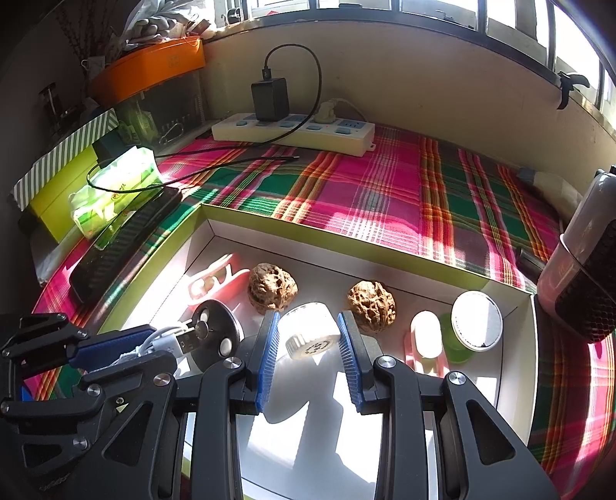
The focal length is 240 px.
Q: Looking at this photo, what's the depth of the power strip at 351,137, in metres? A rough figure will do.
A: 0.26 metres
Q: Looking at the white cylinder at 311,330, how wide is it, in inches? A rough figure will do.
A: 1 inch
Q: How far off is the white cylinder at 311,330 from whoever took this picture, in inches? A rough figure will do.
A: 4 inches
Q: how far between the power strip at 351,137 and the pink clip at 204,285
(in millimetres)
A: 235 millimetres
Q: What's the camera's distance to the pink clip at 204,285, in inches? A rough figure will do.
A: 6 inches
